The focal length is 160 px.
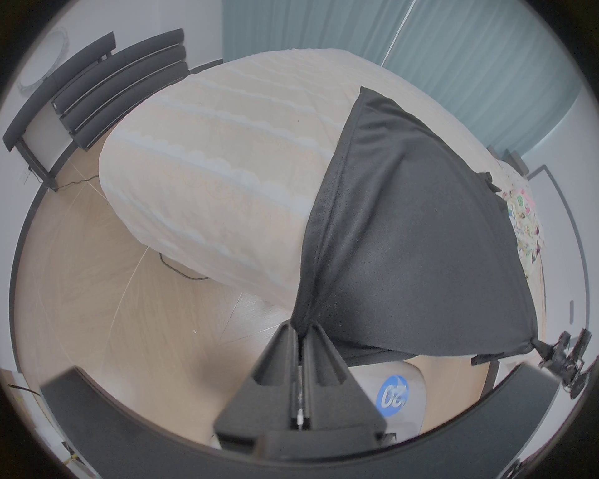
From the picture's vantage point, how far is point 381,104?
20.3 cm

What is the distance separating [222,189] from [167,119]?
0.480 ft

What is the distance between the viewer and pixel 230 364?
1.324ft

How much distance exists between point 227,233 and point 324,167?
10.9cm

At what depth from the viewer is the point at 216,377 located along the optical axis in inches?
14.92

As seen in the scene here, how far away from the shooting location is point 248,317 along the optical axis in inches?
18.30

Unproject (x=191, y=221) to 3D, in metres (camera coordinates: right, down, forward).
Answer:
(-0.099, -0.016, 0.134)

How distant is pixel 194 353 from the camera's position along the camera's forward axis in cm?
38.8

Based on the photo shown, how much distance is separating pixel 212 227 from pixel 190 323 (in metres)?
0.480

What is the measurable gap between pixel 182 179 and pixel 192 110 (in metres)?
0.117

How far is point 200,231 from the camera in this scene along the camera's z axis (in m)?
0.137

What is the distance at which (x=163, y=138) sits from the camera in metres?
0.128

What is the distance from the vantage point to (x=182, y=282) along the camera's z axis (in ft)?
1.495

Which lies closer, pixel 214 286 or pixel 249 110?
pixel 249 110

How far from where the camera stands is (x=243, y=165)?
0.134m

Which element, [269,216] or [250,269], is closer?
[269,216]

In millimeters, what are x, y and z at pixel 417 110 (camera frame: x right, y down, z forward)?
(363, -394, 340)

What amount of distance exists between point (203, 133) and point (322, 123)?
0.475 feet

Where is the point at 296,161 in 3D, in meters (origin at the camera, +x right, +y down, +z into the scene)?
(-0.002, -0.075, 0.146)

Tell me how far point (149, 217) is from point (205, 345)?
17.77 inches

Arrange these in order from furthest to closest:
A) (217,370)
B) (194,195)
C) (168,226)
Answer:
(217,370)
(168,226)
(194,195)

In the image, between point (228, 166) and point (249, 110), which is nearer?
point (228, 166)

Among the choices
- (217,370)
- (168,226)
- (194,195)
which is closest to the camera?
(194,195)
